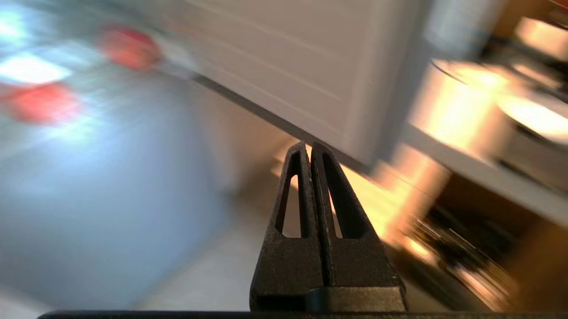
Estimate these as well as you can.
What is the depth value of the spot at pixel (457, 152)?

42.4 centimetres

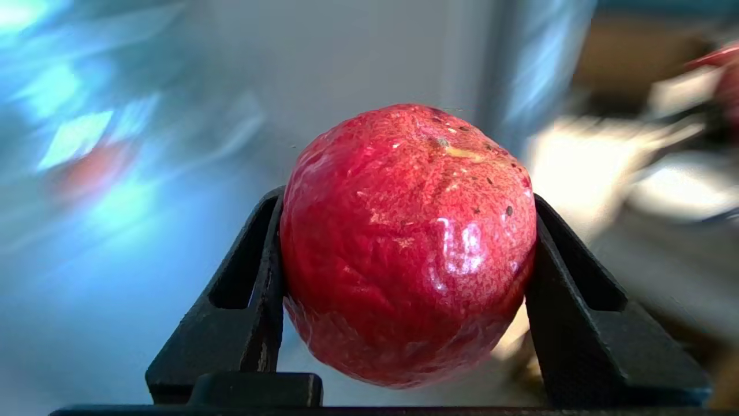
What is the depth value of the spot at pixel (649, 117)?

65.6 centimetres

